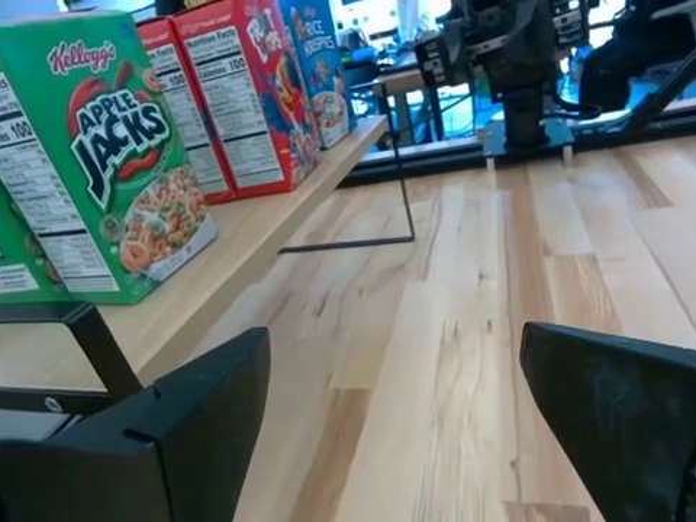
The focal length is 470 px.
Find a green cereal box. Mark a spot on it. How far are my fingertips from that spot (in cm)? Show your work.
Where the fingertips would meet: pixel (394, 347), depth ≈ 11.0 cm
Green cereal box: pixel (48, 79), depth ≈ 18.5 cm
Forward = object depth - fingertip depth = 18.5 - 11.0 = 7.5 cm
Right of the fingertips ≈ -13.1 cm
Down from the fingertips ≈ -9.3 cm
Straight-line distance = sqrt(forward^2 + right^2 + down^2) = sqrt(7.5^2 + (-13.1)^2 + (-9.3)^2) = 17.7 cm
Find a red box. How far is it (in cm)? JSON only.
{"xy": [235, 38], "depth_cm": 27.1}
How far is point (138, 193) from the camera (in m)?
0.223
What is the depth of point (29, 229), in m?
0.218
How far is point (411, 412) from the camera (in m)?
0.322
